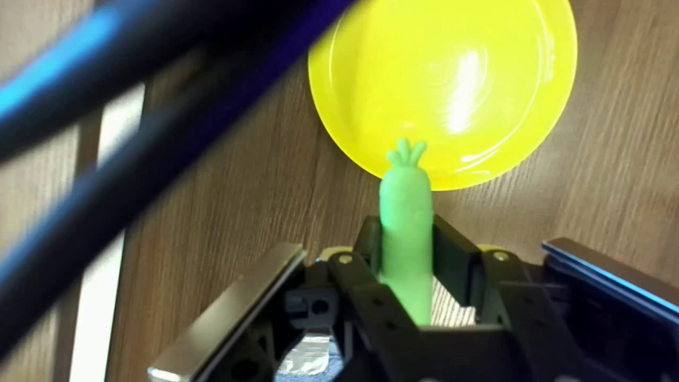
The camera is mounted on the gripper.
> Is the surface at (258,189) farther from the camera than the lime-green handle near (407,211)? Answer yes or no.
Yes.
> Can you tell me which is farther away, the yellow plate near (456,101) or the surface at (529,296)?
The yellow plate near (456,101) sits farther back.
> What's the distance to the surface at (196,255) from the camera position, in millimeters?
It's about 330 millimeters away.
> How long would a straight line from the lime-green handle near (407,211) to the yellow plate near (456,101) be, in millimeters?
About 175 millimeters, straight-line.
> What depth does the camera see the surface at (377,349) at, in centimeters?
Maybe 8.3 centimeters.
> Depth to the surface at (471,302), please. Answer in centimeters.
Around 12.4 centimeters.
